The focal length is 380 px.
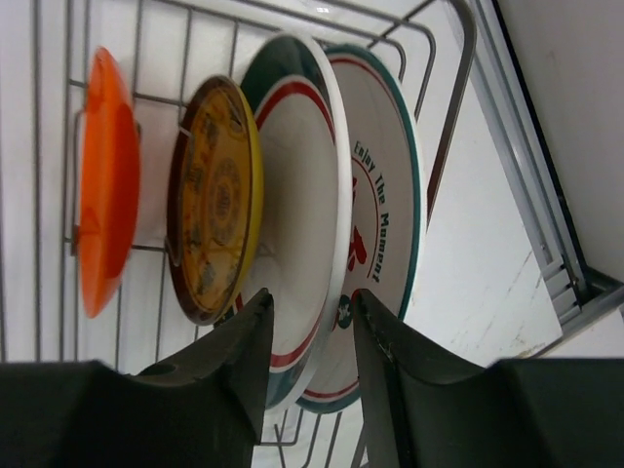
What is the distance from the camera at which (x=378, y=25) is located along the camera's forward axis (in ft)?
0.97

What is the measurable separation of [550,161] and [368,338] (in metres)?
0.41

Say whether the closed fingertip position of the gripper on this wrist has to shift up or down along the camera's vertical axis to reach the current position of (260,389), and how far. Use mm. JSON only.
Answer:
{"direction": "down", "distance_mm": 21}

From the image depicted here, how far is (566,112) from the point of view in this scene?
36.2 centimetres

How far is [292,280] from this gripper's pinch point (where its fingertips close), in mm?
35

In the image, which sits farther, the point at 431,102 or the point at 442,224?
the point at 442,224

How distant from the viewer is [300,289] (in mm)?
174

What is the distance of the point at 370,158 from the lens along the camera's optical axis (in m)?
0.18

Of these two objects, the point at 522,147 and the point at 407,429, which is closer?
the point at 407,429

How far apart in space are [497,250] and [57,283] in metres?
0.40

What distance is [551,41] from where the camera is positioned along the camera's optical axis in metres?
0.33

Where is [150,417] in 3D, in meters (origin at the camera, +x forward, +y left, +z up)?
(0.047, 0.021, -0.022)

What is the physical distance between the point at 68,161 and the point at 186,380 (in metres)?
0.28

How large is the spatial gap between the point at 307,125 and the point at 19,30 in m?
0.22

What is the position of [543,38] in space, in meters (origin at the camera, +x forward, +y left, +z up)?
(0.335, -0.200, 0.175)

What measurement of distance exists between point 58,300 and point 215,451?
0.31 metres

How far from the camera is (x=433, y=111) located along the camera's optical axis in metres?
0.33

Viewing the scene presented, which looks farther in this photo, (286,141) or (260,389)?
(286,141)

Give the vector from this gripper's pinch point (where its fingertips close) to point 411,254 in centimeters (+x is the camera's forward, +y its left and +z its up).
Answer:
(0.2, -3.9, 1.6)

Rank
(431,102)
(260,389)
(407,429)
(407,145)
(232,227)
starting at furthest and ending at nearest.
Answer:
(431,102) > (232,227) > (407,145) > (260,389) > (407,429)

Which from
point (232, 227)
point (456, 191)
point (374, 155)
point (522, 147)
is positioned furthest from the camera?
point (522, 147)

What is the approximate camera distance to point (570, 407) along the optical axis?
0.03 meters

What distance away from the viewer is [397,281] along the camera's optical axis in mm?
159

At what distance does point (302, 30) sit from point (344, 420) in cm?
37.5

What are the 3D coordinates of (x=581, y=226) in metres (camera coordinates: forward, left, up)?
(0.441, -0.308, 0.012)

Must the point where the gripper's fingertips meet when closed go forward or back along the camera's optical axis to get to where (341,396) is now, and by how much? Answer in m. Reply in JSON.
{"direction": "forward", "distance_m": 0.025}

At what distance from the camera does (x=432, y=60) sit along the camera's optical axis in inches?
12.22
